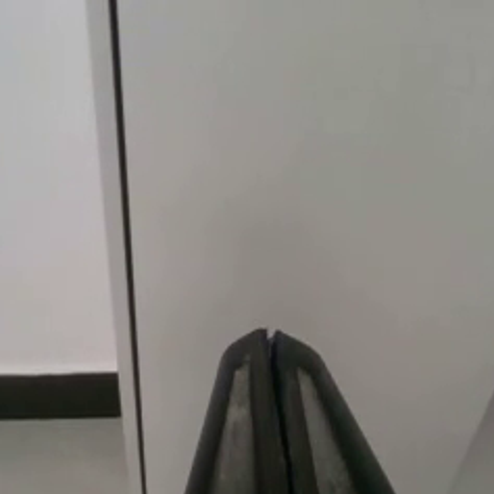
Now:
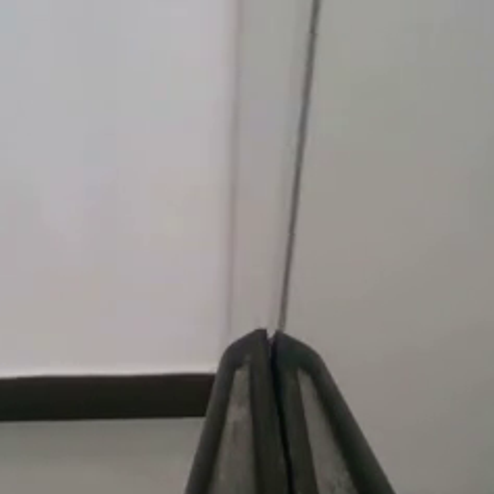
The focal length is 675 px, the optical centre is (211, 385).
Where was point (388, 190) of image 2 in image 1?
[221, 204]
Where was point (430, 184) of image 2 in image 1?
[276, 196]
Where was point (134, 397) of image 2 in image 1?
[30, 399]
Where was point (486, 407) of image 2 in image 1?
[384, 446]
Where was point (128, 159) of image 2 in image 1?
out of view
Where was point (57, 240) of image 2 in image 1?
out of view
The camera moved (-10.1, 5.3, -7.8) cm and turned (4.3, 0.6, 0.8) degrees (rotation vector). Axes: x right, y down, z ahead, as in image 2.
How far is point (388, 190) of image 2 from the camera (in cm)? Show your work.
Match in image 1: (221, 204)
Lens distortion: small
With the camera's turn undone = (221, 204) rotated by (-4.3, -0.6, -0.8) degrees = (212, 257)
Disparity in x = 212 - 388 = -176 px
Pixels from centre = 212 - 211 = 1 px
Depth = (focal length * move right - pixels from centre * move ahead) / disparity = (675 * (-10.1) - 1 * (-7.8)) / (-176) = (-6817.5 - (-7.8)) / (-176) = -6809.7 / (-176) = 38.7 cm
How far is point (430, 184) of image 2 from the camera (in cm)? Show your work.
Match in image 1: (276, 196)
Lens distortion: small
With the camera's turn undone = (276, 196) rotated by (-4.3, -0.6, -0.8) degrees = (266, 249)
Disparity in x = 266 - 430 = -164 px
Pixels from centre = 266 - 211 = 55 px
Depth = (focal length * move right - pixels from centre * move ahead) / disparity = (675 * (-10.1) - 55 * (-7.8)) / (-164) = (-6817.5 - (-429)) / (-164) = -6388.5 / (-164) = 39.0 cm
